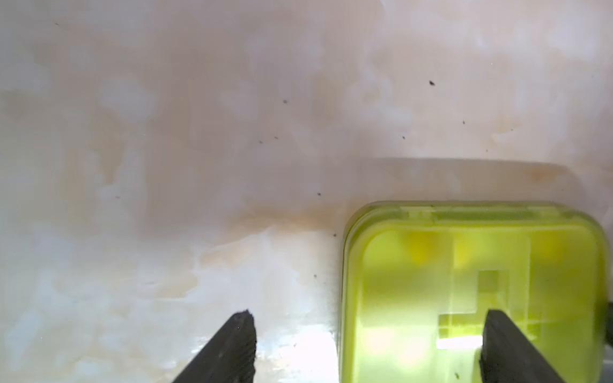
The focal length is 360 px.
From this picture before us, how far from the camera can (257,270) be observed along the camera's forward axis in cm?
13.6

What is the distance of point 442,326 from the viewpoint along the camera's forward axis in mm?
120

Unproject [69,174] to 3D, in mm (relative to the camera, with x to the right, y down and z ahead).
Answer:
(-75, -7, 129)

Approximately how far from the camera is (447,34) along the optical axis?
0.119m

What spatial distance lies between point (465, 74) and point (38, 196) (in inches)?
5.84

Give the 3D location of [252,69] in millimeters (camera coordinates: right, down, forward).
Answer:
(-18, -39, 122)

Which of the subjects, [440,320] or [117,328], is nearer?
[440,320]

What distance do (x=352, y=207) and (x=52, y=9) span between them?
113 mm

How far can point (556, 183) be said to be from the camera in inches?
5.13

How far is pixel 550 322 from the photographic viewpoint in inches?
4.84

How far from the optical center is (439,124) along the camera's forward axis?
12.6 centimetres

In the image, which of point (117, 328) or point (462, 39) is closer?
point (462, 39)

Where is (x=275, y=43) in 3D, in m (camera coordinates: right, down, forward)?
(-0.010, -0.048, 0.120)

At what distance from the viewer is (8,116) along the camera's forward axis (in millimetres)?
126

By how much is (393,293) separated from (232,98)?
3.17 inches

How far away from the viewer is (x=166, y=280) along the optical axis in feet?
0.449

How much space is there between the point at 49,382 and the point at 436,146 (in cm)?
15.1

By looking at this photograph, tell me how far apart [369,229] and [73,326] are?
0.338 ft

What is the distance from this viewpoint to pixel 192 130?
12.6 centimetres

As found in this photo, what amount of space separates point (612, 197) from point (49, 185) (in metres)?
0.206
